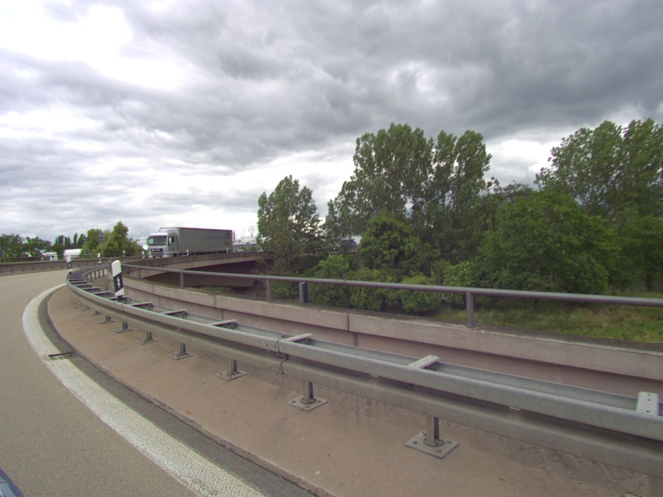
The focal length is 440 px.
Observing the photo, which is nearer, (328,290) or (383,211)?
(328,290)

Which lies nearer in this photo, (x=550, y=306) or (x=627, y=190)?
(x=550, y=306)

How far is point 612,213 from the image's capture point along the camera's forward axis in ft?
206

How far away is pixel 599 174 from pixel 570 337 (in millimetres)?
28005

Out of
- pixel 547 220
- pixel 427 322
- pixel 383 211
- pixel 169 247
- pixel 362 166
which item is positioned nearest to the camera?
pixel 547 220

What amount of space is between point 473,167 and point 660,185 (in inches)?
939

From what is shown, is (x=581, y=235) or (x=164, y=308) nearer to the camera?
(x=164, y=308)

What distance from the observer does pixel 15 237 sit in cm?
7338

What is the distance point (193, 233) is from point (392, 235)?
23906 millimetres

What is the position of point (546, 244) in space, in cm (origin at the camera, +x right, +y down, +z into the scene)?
(1910, -34, 3896)

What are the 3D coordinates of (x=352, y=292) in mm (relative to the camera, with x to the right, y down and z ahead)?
(2314, 4611, 47251)

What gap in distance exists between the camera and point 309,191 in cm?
6704

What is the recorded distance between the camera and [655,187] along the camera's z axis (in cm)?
5423

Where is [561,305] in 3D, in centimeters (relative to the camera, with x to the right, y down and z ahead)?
(2503, 604, 4769)

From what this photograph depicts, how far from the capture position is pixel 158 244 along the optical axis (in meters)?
49.5

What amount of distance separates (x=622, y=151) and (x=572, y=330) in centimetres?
2821

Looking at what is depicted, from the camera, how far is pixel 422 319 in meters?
45.9

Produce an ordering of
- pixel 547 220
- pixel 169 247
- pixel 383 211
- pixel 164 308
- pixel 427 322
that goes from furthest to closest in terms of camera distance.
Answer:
pixel 383 211, pixel 169 247, pixel 427 322, pixel 547 220, pixel 164 308

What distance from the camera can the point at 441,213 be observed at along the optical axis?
5560 cm

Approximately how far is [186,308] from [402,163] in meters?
51.0

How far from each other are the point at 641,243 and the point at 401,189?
28.4 meters

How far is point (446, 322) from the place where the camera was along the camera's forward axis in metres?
43.2

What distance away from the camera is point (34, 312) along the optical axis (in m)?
11.3
